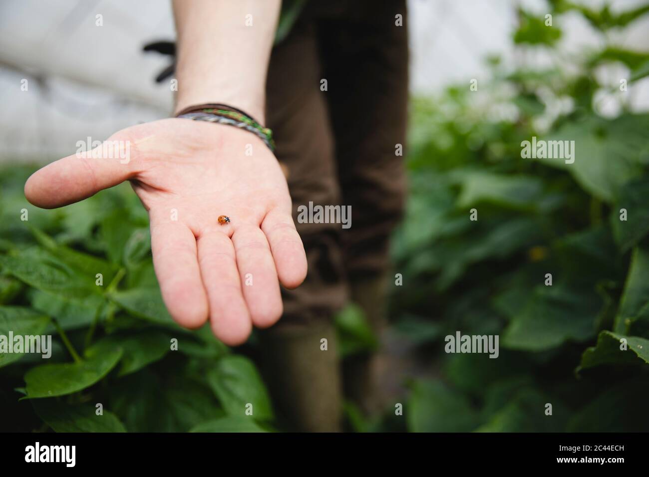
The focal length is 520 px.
Prompt: What's the distance to the brown leather bracelet at x=212, y=106 from the camera position (cm)? Return JSON.
Response: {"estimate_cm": 36.0}

Prompt: What's the z-distance of the braided bracelet at x=229, y=120 from the camera (cm)? Return JSON.
Response: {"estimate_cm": 36.1}

Prompt: How far apart are the brown leather bracelet at x=212, y=106 and the braided bracelet at x=229, y=120 in real space, point to point (cm)? Return JSON.
Response: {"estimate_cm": 1.5}

